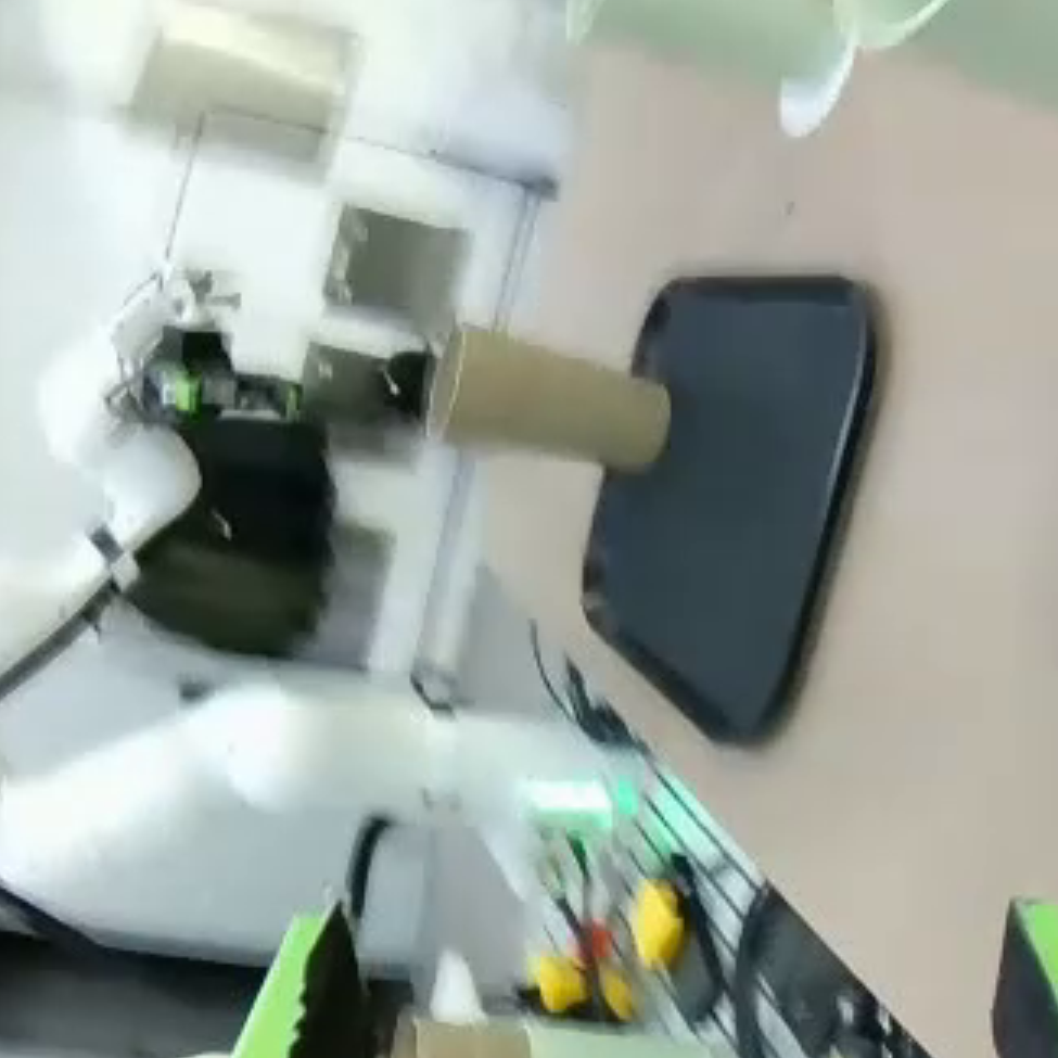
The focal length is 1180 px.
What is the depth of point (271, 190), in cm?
400.8
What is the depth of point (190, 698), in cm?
432.1
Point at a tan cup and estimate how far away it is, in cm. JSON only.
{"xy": [502, 389], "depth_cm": 76.1}
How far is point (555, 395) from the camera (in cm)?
77.7
